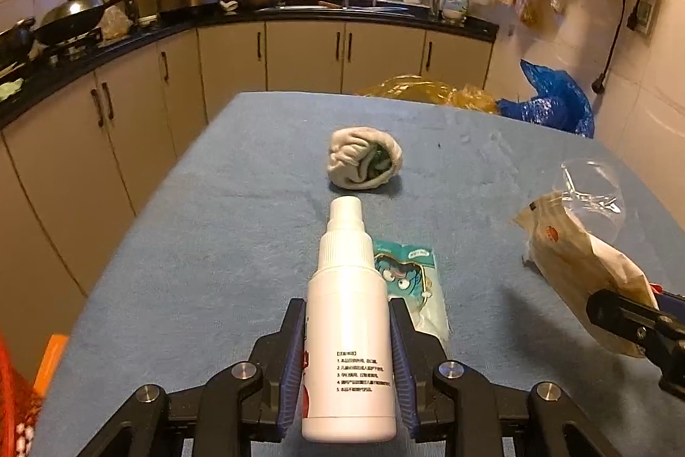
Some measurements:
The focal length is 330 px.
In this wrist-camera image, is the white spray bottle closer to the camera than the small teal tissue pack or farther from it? Closer
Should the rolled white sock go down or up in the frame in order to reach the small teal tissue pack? Down
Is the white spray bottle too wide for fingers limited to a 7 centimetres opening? Nope
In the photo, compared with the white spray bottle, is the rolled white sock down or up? Up
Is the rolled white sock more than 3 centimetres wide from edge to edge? Yep
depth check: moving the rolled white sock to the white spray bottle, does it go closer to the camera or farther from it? Closer
